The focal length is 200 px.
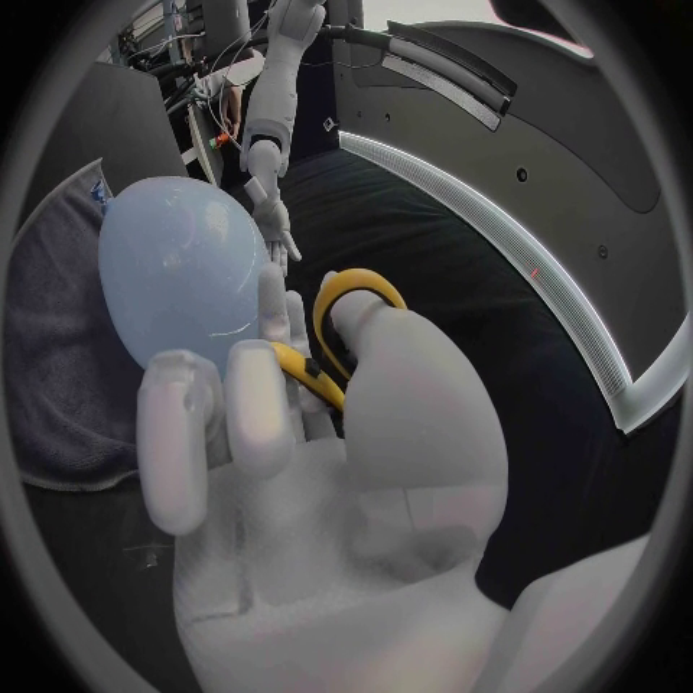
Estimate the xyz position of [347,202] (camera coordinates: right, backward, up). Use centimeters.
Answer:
(4.5, -148.4, 96.9)

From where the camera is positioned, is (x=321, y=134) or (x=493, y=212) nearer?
(x=493, y=212)

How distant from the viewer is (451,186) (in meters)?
1.31

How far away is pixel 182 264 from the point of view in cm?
11.0

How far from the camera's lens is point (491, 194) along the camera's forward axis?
1.03 m

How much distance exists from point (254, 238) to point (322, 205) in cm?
156.5

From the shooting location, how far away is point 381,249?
1.17 meters

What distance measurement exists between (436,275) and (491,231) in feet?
2.36

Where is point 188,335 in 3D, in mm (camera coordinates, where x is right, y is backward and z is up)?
(-119, -123, 6)

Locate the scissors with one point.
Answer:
(324, 306)

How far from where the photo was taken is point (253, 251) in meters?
0.16

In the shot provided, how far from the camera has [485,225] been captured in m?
1.19

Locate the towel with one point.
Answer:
[58, 374]

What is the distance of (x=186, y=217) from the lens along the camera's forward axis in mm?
110

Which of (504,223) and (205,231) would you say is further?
(504,223)

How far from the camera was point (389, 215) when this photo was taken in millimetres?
1376

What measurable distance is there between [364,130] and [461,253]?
71.91 inches

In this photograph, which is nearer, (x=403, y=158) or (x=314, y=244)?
(x=314, y=244)

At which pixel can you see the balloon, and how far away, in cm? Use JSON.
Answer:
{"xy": [189, 276], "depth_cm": 11.5}

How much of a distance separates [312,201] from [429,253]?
105.1cm
